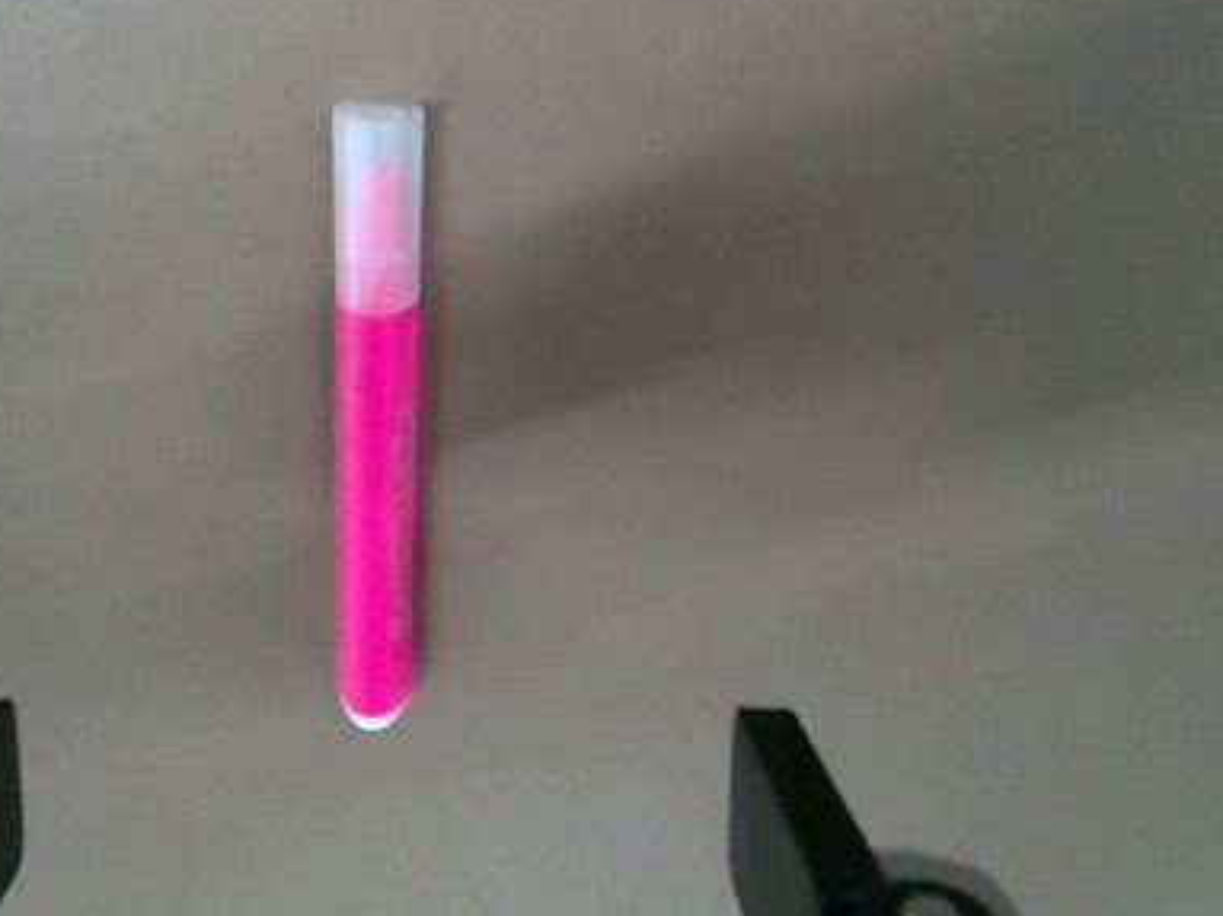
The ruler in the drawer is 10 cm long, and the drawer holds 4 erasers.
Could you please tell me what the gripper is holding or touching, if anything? Nothing at the moment.
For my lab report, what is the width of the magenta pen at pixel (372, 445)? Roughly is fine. Approx. 17 mm.
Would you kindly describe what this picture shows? The picture shows a bright pink marker with a translucent cap lying on a plain grey-brown surface, with the dark fingers of an open gripper at the lower edges.
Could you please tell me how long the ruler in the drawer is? 10 cm
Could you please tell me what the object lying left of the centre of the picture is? It is a bright pink marker or highlighter with a translucent cap.
